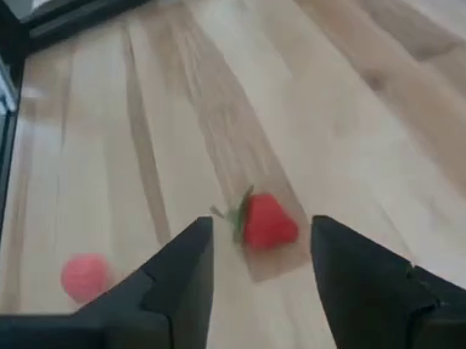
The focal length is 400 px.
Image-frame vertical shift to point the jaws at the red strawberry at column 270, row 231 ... down
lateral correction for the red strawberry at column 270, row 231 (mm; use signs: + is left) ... -16
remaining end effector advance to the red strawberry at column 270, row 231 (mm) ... 109
